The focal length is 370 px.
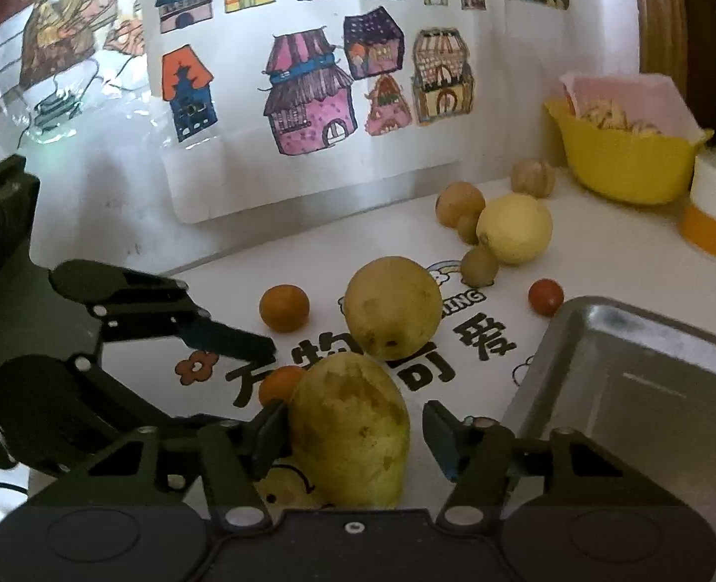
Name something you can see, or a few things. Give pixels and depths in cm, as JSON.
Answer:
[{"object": "empty metal tray", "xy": [650, 399], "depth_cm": 15.9}, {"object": "mango", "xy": [351, 432], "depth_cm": 12.9}]

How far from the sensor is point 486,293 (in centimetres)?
25.5

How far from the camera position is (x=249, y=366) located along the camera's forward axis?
224 millimetres

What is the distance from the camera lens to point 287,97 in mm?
281

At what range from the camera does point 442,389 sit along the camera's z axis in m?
0.195

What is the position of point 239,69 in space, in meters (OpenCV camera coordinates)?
(-0.095, -0.181, 0.254)

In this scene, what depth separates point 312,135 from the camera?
0.307m

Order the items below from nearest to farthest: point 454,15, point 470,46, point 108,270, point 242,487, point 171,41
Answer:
point 242,487 < point 108,270 < point 171,41 < point 454,15 < point 470,46

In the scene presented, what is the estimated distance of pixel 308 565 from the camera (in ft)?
0.138

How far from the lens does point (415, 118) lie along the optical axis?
13.11 inches

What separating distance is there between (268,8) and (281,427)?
0.978 ft

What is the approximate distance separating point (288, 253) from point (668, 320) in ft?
1.008

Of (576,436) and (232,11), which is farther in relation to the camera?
(232,11)

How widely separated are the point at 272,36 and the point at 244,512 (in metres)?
0.314

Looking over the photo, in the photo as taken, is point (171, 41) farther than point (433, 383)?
Yes

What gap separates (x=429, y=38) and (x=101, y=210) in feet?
1.116

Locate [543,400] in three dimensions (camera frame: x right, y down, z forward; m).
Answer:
(0.095, 0.054, 0.167)

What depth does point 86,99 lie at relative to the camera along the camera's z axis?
21.3 centimetres
